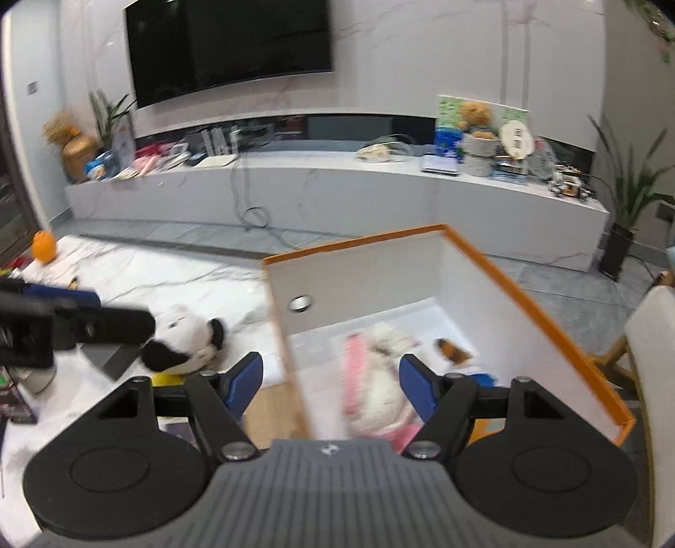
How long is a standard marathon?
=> A standard marathon is about 42.2 kilometres long.
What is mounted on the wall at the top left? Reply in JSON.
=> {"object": "television"}
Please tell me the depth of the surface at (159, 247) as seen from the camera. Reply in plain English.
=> Measured from the camera, the surface at (159, 247) is 1.428 m away.
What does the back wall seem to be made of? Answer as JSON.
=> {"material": "marble or marble-look panels"}
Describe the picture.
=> A black gripper with blue parts is over a marble-patterned table holding an open white bin with orange edges and plush toys, in a living room with a long white ledge, plants and a wall-mounted screen.
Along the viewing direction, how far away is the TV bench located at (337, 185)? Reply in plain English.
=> Looking through the camera, the TV bench located at (337, 185) is about 1.222 m away.
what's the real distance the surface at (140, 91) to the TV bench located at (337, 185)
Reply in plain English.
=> Measured point to point, the surface at (140, 91) and the TV bench located at (337, 185) are 1.318 m apart.
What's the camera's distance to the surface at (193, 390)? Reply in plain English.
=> The estimated depth of the surface at (193, 390) from the camera is 0.084 m.
